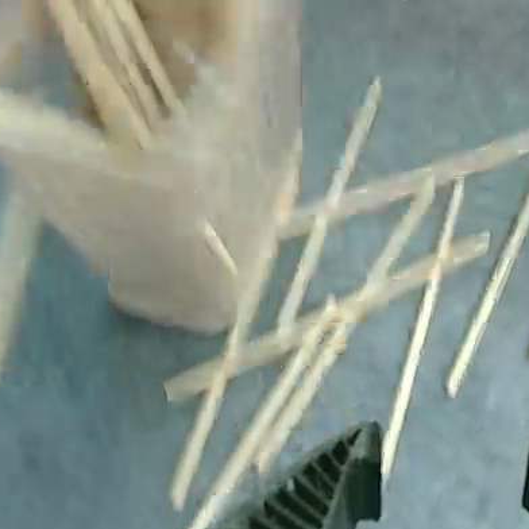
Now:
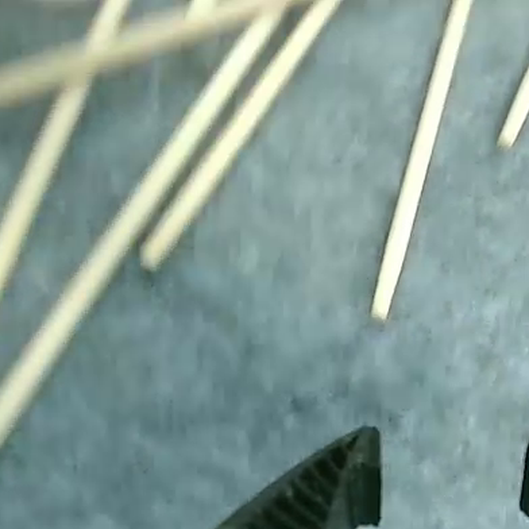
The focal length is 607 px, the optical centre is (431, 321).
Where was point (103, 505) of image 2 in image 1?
out of view
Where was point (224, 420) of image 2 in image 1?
out of view
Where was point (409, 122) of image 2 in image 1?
[396, 377]
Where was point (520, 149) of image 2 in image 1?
[459, 391]
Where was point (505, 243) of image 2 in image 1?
[448, 449]
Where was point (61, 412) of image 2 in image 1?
out of view
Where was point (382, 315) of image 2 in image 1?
hidden
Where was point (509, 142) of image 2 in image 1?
[452, 386]
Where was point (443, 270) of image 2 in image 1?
[413, 468]
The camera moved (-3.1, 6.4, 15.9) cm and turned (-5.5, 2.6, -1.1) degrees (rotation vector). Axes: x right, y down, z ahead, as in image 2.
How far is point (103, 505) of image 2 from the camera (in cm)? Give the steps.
In image 1: out of view, so can't triangulate
Estimated depth ≈ 14.9 cm
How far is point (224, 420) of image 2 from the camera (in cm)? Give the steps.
In image 1: out of view, so can't triangulate
Estimated depth ≈ 16.1 cm
